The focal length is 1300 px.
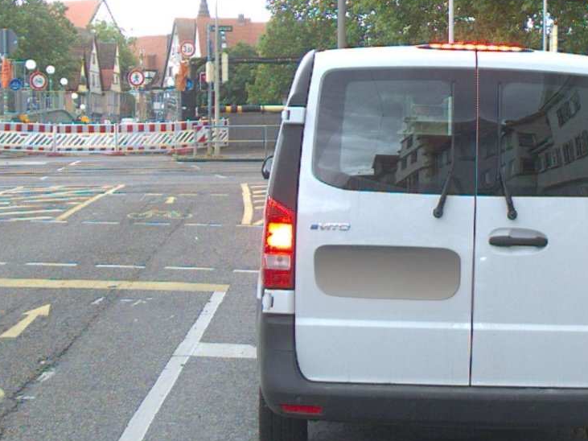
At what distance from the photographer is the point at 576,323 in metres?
5.44

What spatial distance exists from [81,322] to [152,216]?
9.14 m

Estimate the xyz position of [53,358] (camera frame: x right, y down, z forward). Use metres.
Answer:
(-1.56, 0.85, 8.71)

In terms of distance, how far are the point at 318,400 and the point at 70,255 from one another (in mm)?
9251

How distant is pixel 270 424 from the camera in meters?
5.39

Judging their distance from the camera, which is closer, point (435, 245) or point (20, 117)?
point (435, 245)

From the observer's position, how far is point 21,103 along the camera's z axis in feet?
167

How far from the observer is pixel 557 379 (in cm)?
546

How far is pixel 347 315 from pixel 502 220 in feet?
2.46

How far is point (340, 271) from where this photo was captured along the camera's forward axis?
5.48m

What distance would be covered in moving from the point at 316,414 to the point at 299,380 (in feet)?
0.70

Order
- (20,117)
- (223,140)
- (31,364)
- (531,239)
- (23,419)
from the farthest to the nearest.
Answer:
(20,117) → (223,140) → (31,364) → (23,419) → (531,239)

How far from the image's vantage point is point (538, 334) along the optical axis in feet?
17.8

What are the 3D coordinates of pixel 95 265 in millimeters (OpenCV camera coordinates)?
(-2043, 433, 13677)

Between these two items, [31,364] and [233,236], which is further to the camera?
[233,236]

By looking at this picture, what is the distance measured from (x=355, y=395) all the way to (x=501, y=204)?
97cm

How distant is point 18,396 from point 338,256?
2.94 metres

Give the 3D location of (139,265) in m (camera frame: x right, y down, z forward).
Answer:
(-1.58, 0.43, 13.61)

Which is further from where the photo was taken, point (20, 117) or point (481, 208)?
point (20, 117)

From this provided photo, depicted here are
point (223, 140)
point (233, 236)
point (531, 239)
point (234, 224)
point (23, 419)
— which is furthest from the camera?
point (223, 140)

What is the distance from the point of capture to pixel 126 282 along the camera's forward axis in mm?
12380

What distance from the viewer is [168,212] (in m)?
20.0

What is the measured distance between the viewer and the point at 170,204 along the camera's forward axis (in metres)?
21.8
